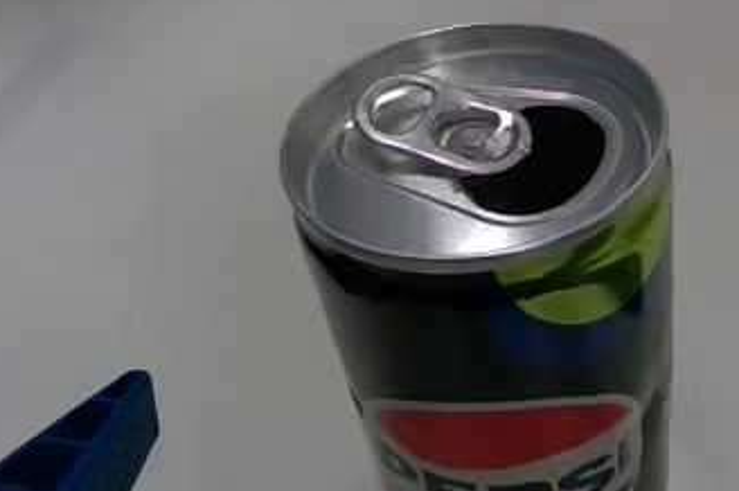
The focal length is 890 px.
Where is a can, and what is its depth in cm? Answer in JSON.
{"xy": [494, 269], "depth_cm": 10.0}
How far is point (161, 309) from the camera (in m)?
0.234
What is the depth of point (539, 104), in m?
0.121
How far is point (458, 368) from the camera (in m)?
0.109
